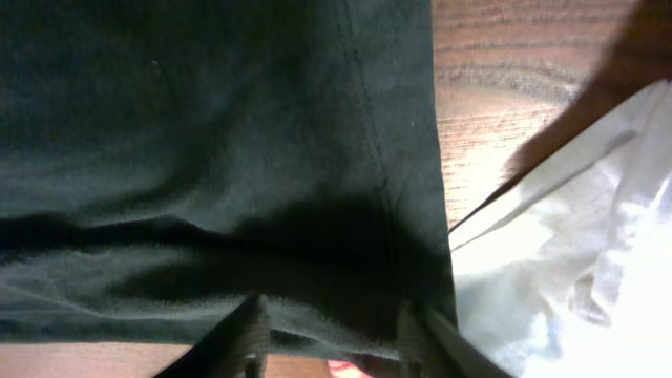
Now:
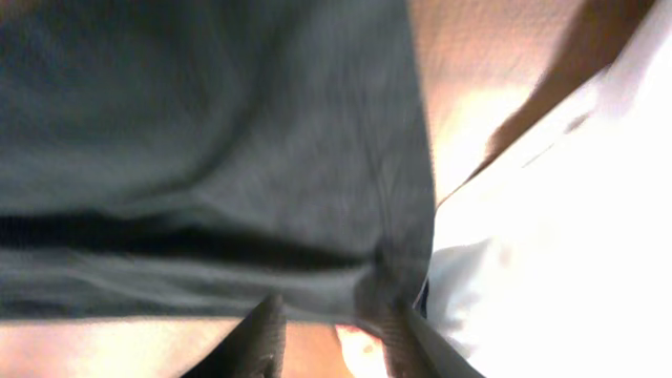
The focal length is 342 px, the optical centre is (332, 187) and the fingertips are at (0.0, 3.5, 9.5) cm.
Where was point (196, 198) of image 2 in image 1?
[165, 210]
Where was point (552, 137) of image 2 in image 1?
[592, 154]
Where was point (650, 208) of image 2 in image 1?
out of view
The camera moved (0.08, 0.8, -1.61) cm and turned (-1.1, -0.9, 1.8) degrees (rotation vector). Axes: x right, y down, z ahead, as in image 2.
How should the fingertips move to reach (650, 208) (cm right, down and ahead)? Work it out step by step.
Same point in image 1: out of view, so can't triangulate
Estimated depth ≈ 11.7 cm
Right of the camera = (x - centre x) · depth / focal length = (650 - 332) · 11.7 / 342 = 10.9 cm
Down from the camera = (y - centre y) · depth / focal length = (208 - 187) · 11.7 / 342 = 0.7 cm
From the fingertips = (right, down, depth) - fingertips = (10.9, 0.7, 11.7) - (0.0, 3.5, 9.5) = (10.9, -2.8, 2.2) cm
If I closed now, would that point be between the fingertips? no
